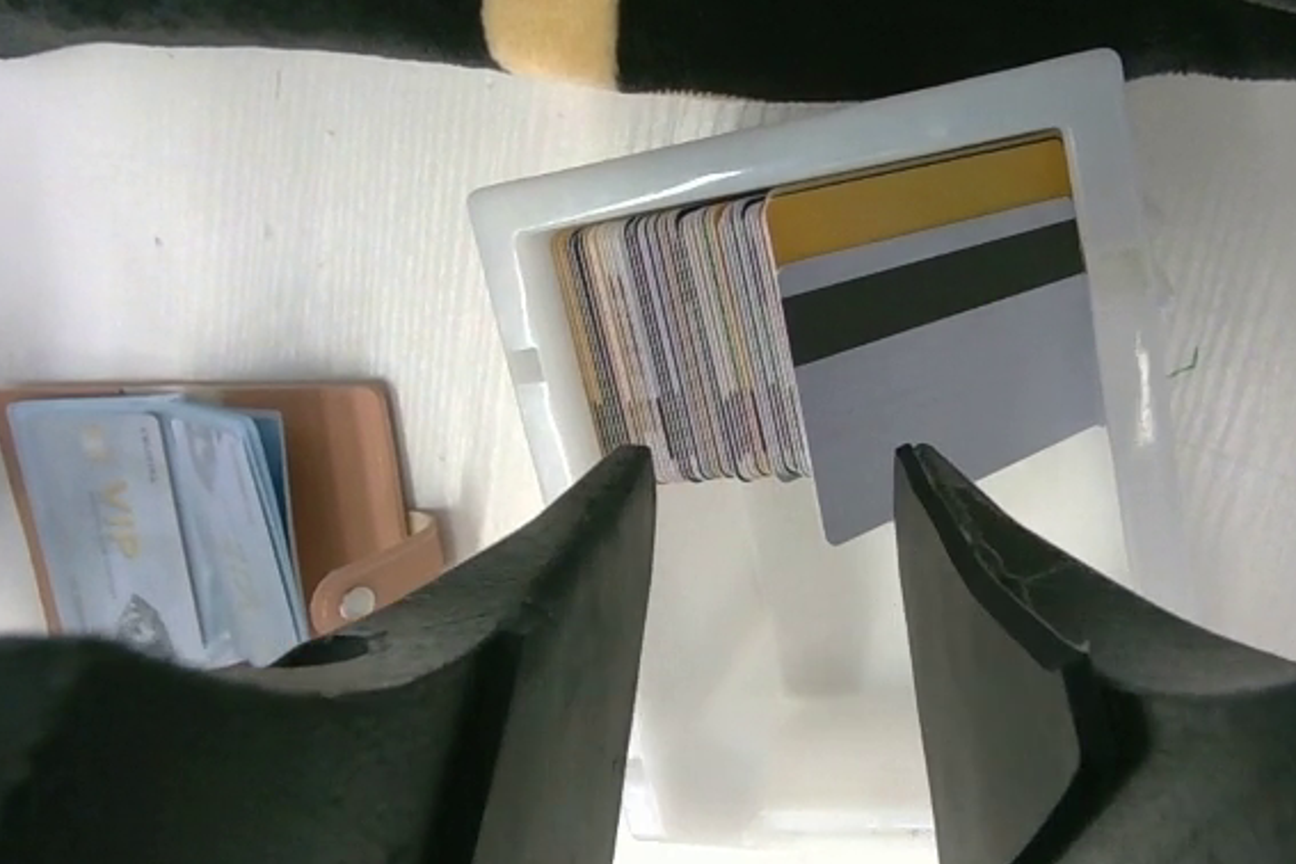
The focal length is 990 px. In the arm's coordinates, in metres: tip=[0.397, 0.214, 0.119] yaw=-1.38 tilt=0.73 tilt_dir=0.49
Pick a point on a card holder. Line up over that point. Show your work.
Card holder: at (364, 540)
Spot straight below the gripper: (816, 412)
Offset right in the image ≈ -0.158 m
Offset up in the image ≈ -0.069 m
Image right, in the arm's axes = (cos(yaw), sin(yaw)) = (cos(-1.38), sin(-1.38)) = (0.190, -0.982)
Image up, in the arm's axes = (-sin(yaw), cos(yaw)) = (0.982, 0.190)
Move = offset right × image right + offset up × image up = -0.158 × (0.190, -0.982) + (-0.069) × (0.982, 0.190) = (-0.098, 0.142) m
New position = tip + move = (0.397, 0.214) + (-0.098, 0.142) = (0.299, 0.356) m
Length of the move = √((-0.098)² + 0.142²) = 0.173 m
Lined up before the move (within 0.02 m)? 0.173 ≥ 0.02, so no
